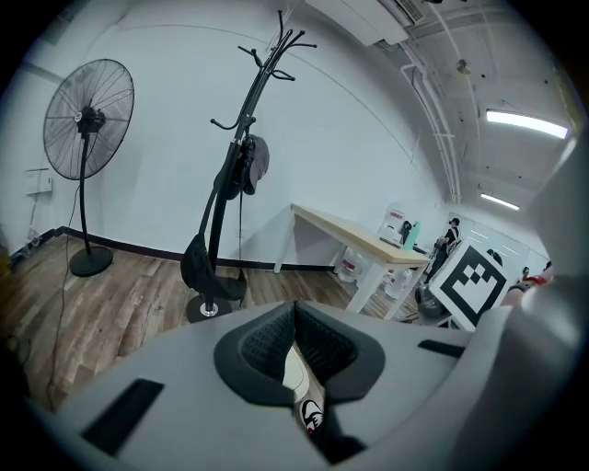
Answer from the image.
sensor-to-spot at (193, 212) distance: 1.08 m
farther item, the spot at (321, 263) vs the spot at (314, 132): The spot at (321, 263)
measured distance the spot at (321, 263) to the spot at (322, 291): 0.46 m
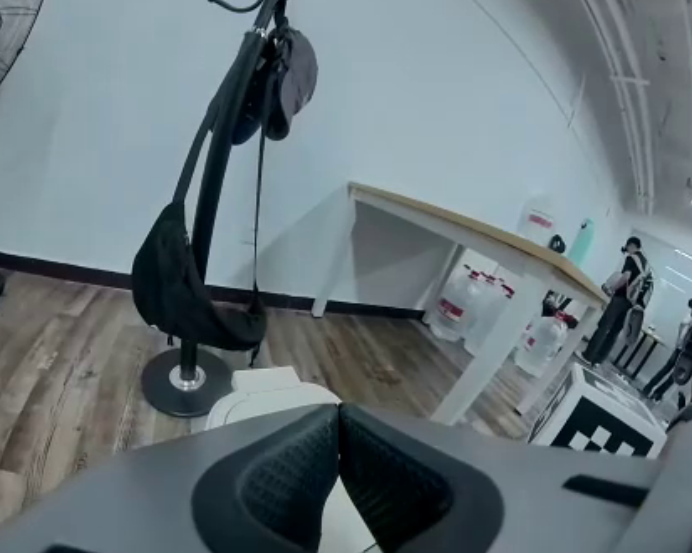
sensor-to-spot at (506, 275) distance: 2.05 m
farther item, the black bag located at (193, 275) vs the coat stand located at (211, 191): The coat stand
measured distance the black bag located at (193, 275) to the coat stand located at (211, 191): 0.23 m
